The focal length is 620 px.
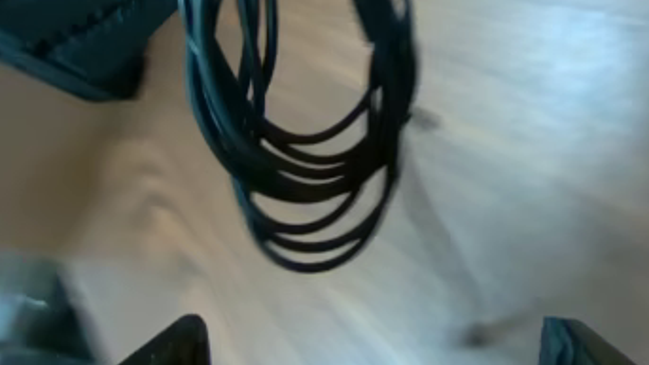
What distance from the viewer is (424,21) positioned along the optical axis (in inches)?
17.41

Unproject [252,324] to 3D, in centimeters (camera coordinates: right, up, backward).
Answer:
(-5.9, -11.9, -54.5)

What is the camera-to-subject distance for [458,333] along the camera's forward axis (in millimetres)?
374

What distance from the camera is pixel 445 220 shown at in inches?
15.59

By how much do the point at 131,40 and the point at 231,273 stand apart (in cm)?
42.1

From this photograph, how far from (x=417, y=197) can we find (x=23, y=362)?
2645 millimetres

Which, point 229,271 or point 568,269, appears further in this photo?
point 229,271

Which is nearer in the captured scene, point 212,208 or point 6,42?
point 6,42

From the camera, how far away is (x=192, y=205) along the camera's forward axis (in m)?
0.672

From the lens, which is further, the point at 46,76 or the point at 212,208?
the point at 212,208

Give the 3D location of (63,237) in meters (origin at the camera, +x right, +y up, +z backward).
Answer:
(-0.369, -0.076, -0.925)

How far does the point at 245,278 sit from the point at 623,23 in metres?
0.383

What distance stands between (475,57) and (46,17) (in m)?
0.291

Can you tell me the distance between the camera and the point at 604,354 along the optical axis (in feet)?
0.254

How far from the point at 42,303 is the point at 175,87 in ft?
6.992

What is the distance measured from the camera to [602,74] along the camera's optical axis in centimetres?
32.4

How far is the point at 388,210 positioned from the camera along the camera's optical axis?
439mm

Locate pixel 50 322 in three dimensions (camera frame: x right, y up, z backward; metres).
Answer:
(-1.072, -0.545, -2.592)

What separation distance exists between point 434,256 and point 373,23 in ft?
0.764

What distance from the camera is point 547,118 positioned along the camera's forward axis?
1.141ft

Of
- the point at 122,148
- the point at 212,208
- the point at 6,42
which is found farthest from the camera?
the point at 122,148

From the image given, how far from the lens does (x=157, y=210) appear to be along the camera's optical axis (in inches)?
28.84

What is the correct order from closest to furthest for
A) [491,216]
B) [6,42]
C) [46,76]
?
[6,42] → [46,76] → [491,216]
